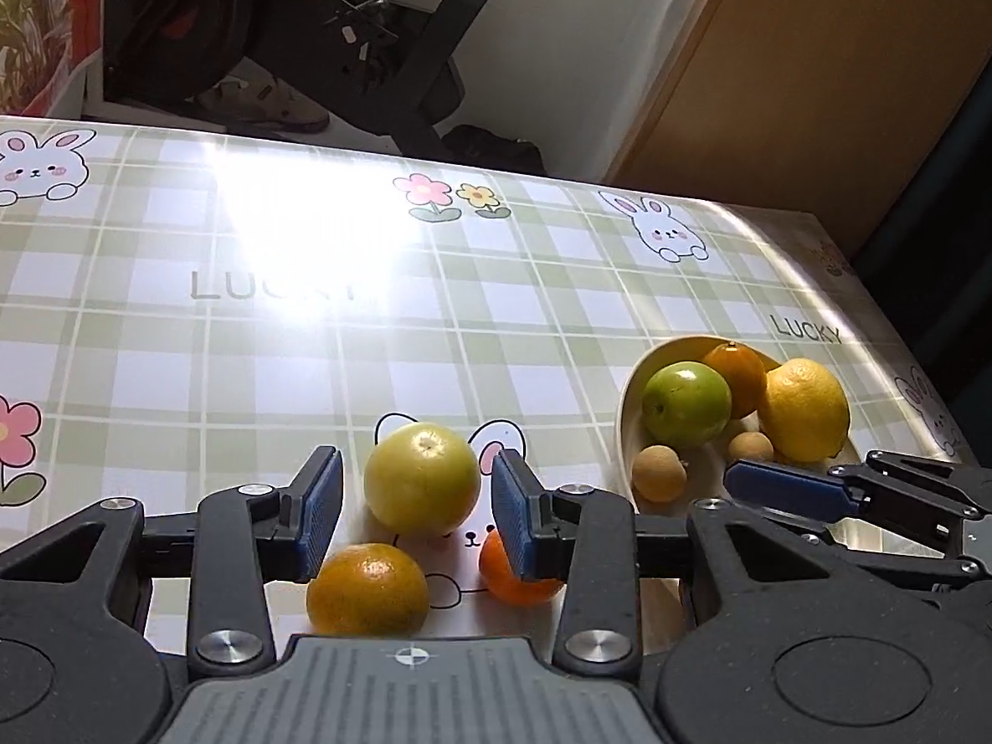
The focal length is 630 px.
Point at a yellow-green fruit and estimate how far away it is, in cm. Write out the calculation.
Location: (423, 479)
Endpoints: (407, 537), (434, 423)
Apparent size = sqrt((434 - 407)**2 + (537 - 423)**2) = 117 px
Real size ~ 4.5 cm
Depth = focal length * real size / apparent size = 630 * 4.5 / 117 = 24.2 cm
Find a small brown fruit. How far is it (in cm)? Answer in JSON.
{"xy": [659, 474], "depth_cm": 26.9}
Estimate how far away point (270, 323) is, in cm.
29.9
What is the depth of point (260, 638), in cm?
6.3
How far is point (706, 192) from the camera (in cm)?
63.6
